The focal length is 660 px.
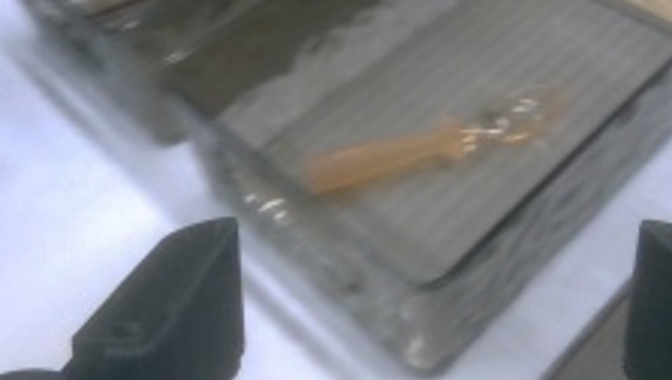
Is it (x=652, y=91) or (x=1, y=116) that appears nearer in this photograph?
(x=652, y=91)

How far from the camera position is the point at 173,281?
0.08 meters

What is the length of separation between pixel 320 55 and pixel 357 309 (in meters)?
0.14

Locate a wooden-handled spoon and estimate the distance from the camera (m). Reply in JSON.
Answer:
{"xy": [432, 152], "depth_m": 0.318}

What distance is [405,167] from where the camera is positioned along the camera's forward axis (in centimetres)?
31.7

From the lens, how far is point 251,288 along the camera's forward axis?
29.3cm

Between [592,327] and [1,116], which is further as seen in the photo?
[1,116]

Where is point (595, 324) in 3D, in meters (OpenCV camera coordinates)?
(0.074, 0.038, 0.182)

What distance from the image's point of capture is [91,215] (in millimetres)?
328

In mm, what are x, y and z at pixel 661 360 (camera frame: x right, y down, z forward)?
(46, 24, 89)

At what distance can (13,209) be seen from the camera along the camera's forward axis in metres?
0.34

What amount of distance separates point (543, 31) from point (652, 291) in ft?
1.02

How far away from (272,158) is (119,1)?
6.85 inches

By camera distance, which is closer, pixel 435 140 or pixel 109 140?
pixel 435 140

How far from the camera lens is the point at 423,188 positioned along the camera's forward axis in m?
0.31

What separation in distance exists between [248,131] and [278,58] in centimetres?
4.4

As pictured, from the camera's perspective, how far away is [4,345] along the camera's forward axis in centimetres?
28.9

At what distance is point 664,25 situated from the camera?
36.5 cm
